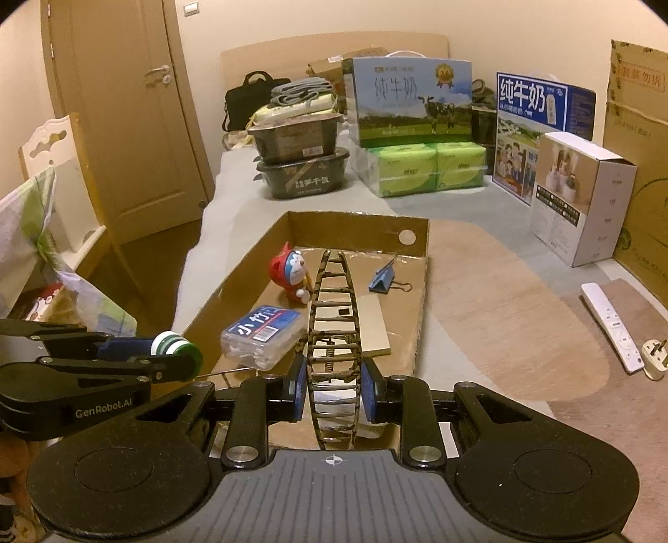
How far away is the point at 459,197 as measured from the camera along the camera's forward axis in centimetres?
60.0

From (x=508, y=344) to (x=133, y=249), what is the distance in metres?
2.066

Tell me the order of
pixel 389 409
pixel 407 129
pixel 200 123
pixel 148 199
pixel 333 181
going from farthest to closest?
1. pixel 148 199
2. pixel 200 123
3. pixel 333 181
4. pixel 407 129
5. pixel 389 409

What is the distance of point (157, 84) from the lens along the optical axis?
126.1cm

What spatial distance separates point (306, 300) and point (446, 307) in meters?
0.174

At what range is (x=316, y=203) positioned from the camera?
2.101ft

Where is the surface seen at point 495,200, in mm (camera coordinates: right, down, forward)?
(347, -187, 581)

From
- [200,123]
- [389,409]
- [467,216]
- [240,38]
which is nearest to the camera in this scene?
[389,409]

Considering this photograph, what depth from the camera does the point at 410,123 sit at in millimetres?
587

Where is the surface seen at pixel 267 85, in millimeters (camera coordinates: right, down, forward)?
(-327, -1026, 1314)

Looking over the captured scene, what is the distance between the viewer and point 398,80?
1.728ft

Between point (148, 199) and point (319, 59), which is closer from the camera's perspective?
point (319, 59)

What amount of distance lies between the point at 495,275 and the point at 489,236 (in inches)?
4.44

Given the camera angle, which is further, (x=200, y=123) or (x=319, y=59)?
(x=200, y=123)

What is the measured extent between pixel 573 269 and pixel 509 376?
0.260m

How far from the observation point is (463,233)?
0.490 m

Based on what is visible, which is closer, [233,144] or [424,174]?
[424,174]

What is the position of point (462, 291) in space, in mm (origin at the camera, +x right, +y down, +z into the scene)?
(169, 4, 381)

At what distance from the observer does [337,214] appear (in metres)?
0.443

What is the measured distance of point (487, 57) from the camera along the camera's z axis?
1182 millimetres

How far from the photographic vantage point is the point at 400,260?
1.448 feet

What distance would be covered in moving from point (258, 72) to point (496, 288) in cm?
157.7

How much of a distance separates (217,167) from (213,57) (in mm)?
667
